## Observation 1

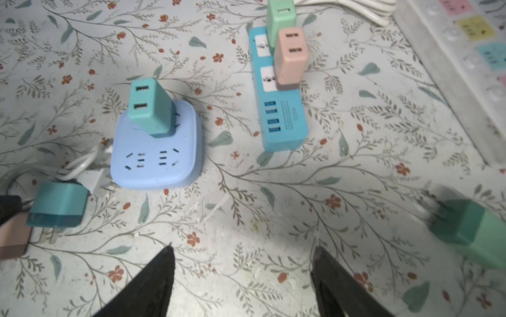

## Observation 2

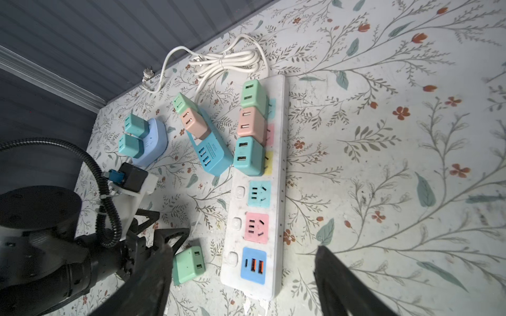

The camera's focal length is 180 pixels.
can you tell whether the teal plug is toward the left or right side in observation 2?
left
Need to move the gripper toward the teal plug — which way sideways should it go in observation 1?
left
